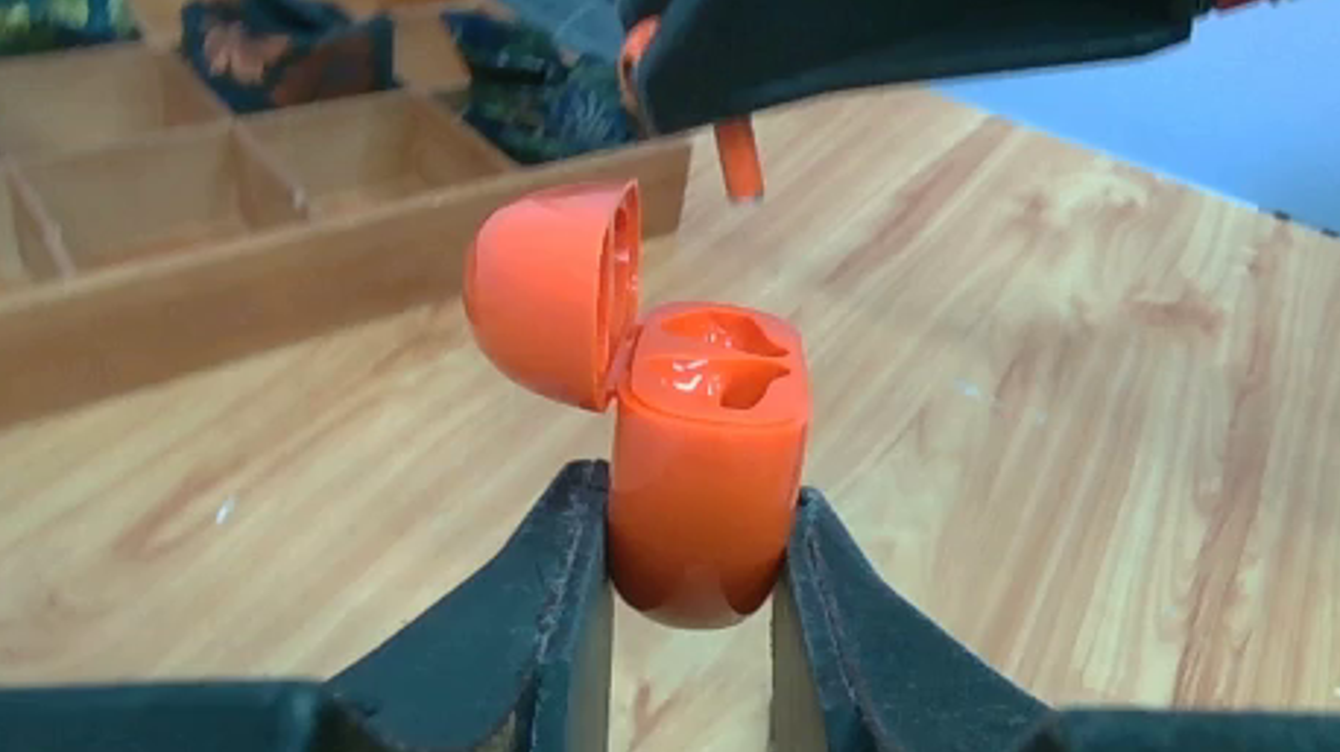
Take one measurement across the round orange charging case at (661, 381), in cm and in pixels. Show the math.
Physical size ≈ 4.6 cm
Edge pixels: (556, 192), (773, 580)
Size in pixels = sqrt((773 - 556)^2 + (580 - 192)^2) = 445 px
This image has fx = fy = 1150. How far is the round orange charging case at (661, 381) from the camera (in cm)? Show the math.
Depth = focal length * physical size / size in pixels = 1150 * 4.6 / 445 = 11.9 cm
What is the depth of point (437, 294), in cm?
46.6
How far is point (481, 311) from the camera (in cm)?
11.7
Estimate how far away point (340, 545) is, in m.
0.358
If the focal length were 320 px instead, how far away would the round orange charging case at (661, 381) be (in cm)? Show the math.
Depth = focal length * physical size / size in pixels = 320 * 4.6 / 445 = 3.3 cm
